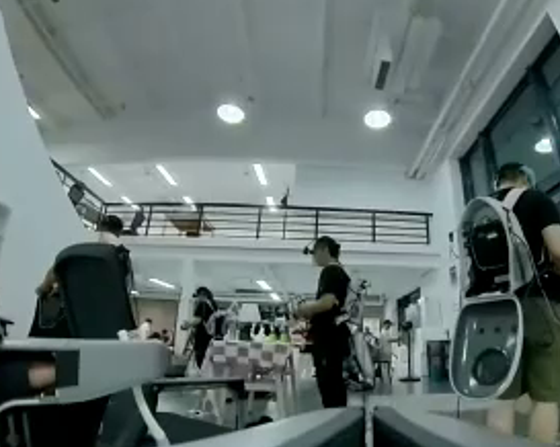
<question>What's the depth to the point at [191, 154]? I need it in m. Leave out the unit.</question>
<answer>8.02</answer>
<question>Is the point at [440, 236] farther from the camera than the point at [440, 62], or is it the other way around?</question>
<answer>point at [440, 236]</answer>
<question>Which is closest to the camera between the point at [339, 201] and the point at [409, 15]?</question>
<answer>point at [409, 15]</answer>
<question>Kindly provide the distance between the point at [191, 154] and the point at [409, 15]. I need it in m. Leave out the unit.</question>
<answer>5.86</answer>
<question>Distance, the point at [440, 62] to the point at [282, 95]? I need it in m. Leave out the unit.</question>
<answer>3.37</answer>
